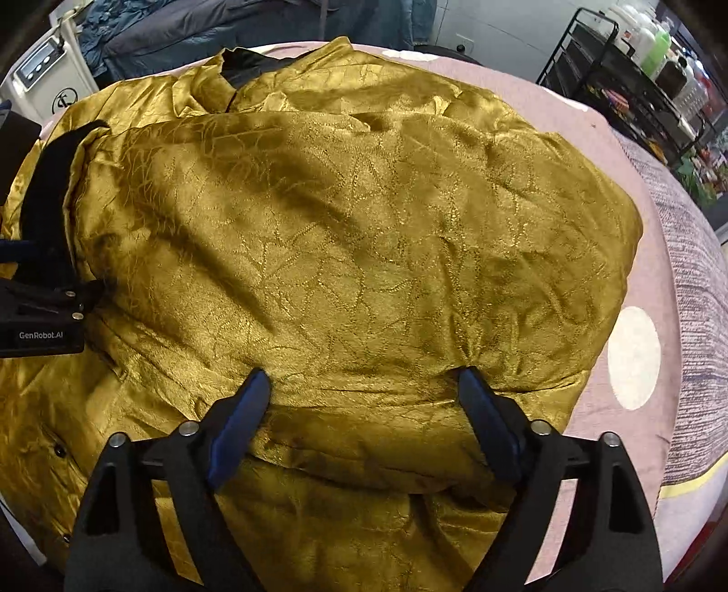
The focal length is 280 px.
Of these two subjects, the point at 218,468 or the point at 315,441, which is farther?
the point at 315,441

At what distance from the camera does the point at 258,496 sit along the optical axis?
0.300 feet

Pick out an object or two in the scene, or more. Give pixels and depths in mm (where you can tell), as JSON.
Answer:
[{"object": "cuff", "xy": [50, 201]}, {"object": "black shelf rack", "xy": [637, 68]}, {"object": "white machine", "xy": [46, 78]}, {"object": "jacket", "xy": [364, 228], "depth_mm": 103}]

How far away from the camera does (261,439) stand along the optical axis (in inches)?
3.91

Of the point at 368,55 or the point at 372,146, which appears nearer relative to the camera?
the point at 372,146

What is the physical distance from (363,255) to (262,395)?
0.07 m

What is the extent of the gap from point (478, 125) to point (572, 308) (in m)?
0.12

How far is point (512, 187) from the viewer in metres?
0.11

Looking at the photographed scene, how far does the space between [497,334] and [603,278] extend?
0.07 metres

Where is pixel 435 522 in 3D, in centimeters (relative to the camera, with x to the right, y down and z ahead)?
(3.2, 9.7, 9.0)

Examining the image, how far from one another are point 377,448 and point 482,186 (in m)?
0.12

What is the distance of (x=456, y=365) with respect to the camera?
0.353ft

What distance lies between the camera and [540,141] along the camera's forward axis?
0.392 feet

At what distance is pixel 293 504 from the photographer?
92 millimetres

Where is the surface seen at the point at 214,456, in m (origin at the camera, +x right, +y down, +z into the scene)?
(-0.041, 0.044, 0.062)

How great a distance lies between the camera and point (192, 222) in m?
0.10

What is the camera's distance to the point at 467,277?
10.6cm

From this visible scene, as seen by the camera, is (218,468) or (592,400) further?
(592,400)
